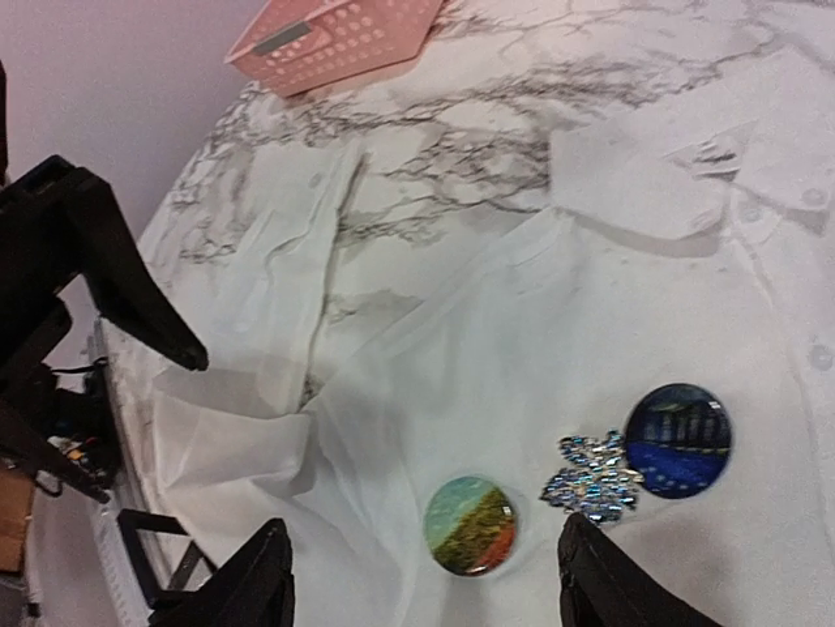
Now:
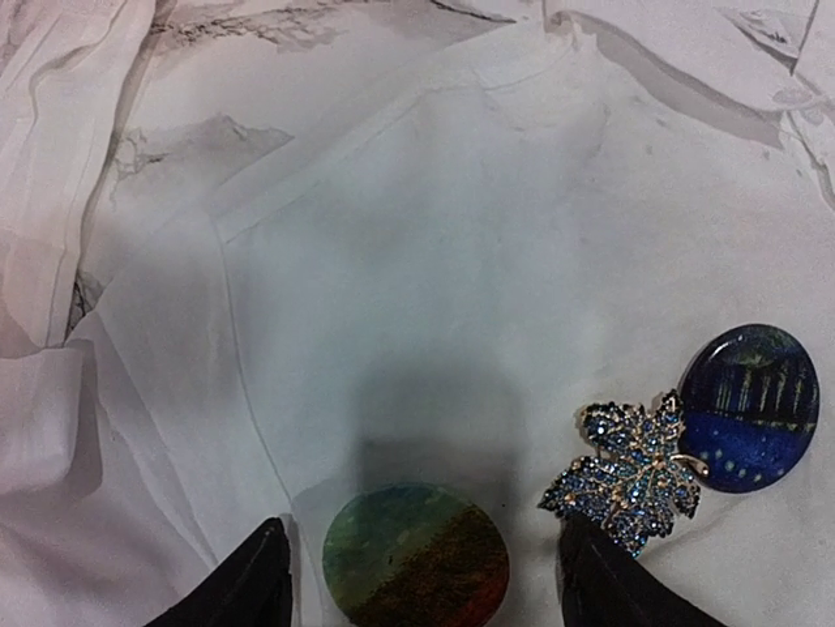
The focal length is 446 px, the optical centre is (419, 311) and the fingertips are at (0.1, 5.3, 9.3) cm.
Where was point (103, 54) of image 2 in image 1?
[310, 244]
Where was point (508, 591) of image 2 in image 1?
[514, 540]
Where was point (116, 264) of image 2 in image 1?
[331, 372]
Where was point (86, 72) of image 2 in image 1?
[304, 257]
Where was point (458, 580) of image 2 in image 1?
[487, 530]
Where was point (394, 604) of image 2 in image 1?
[455, 545]
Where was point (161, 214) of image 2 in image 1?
[354, 345]
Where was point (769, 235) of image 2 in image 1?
[695, 321]
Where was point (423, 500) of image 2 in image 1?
[472, 485]
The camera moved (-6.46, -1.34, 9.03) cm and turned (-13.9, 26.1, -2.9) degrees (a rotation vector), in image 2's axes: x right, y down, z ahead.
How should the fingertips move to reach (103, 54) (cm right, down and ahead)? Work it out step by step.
Same point in image 1: (310, 244)
Lens distortion: too large to triangulate
Depth ≈ 12.9 cm
Right of the camera ≈ -12.9 cm
Down from the camera ≈ -10.5 cm
Offset = (right, down, depth) − fingertips = (-12.9, -10.5, 12.9) − (0.1, 5.3, 9.3) = (-13.0, -15.8, 3.6) cm
Between the fingers? no
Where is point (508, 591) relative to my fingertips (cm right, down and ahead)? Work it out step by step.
Same point in image 1: (514, 540)
Lens distortion: noticeable, but triangulation still works here
Without the rotation = (514, 540) rotated by (13.9, -26.1, 2.9) degrees = (299, 416)
Disparity in x = 299 − 508 = -209 px
Pixels from centre = 299 − 419 = -120 px
Depth = (focal length × move right − pixels from centre × move ahead) ÷ disparity = (446 × (-6.46) − (-120) × 9.03) ÷ (-209) = (-2881.16 − (-1083.6)) ÷ (-209) = -1797.56 ÷ (-209) = 8.6 cm
Right of the camera ≈ 2.0 cm
Down from the camera ≈ 6.3 cm
Offset = (right, down, depth) − fingertips = (2.0, 6.3, 8.6) − (0.1, 5.3, 9.3) = (1.9, 1.0, -0.7) cm
Between the fingers? yes
